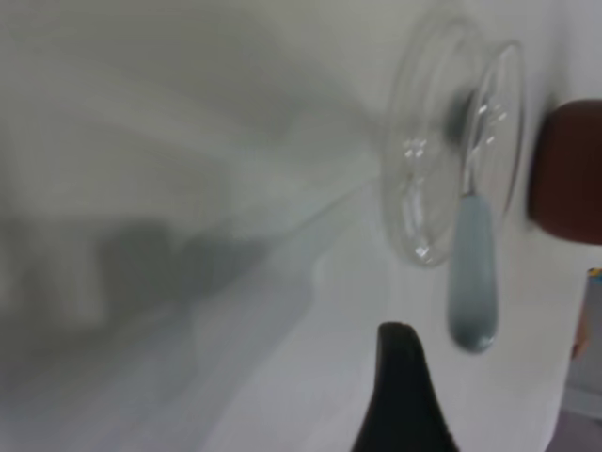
The scene depth at the point at (x=277, y=370) is 15.7 cm.
The scene depth at the point at (x=543, y=259) is 46.6 cm.
The scene depth at the point at (x=53, y=206) is 9.3 cm.
The scene depth at the point at (x=307, y=413) is 17.5 cm.
The scene depth at the point at (x=350, y=241) is 17.9 cm.
The scene depth at the point at (x=92, y=208) is 9.9 cm.
Measured from the camera, the point at (x=486, y=68) is 25.6 cm away.
